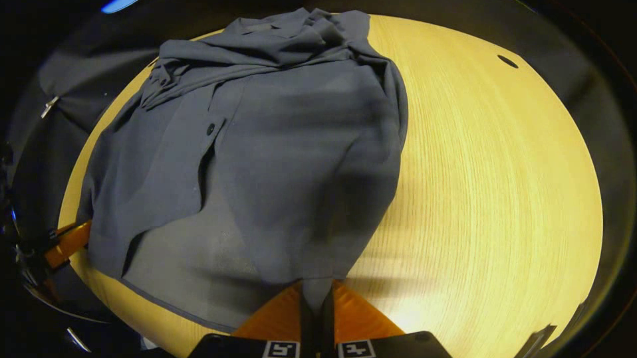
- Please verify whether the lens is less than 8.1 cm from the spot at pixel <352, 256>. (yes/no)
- No
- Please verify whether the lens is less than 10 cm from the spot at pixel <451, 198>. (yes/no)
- No
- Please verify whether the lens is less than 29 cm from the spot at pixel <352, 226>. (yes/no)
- Yes
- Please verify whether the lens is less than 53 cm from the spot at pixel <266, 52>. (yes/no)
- Yes
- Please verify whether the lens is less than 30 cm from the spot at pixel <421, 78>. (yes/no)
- Yes
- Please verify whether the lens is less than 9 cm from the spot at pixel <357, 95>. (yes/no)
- No
